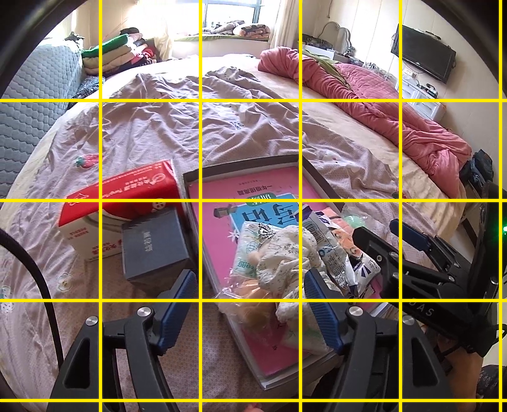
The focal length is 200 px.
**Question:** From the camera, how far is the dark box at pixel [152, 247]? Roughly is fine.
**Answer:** roughly 181 mm

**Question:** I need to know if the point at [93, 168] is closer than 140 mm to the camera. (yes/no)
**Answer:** no

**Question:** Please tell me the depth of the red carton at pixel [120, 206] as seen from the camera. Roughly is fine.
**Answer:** roughly 186 mm

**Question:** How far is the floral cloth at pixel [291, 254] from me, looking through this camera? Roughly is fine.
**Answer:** roughly 150 mm

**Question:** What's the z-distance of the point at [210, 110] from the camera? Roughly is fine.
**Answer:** roughly 478 mm

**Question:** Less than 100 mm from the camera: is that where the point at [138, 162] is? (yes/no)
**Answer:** no

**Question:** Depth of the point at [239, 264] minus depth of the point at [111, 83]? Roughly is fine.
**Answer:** roughly -531 mm

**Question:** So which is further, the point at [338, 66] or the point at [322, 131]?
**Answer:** the point at [338, 66]

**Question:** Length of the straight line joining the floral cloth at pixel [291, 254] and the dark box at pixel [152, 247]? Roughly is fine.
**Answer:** roughly 137 mm

